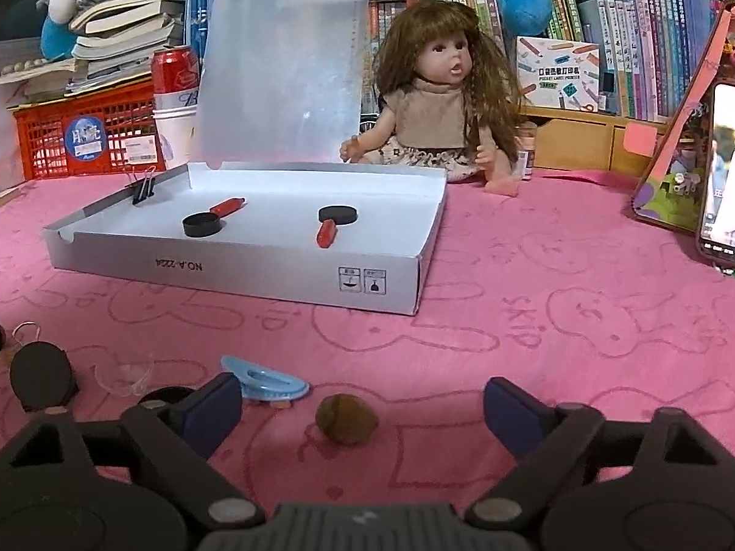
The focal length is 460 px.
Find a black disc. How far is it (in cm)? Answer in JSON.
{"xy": [339, 214], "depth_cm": 39.9}
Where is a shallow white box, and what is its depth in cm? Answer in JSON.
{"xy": [265, 252], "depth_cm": 26.2}
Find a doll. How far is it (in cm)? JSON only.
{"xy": [444, 79], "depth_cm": 49.2}
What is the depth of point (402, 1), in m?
0.56
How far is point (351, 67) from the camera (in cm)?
56.1
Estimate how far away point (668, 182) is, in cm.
38.7
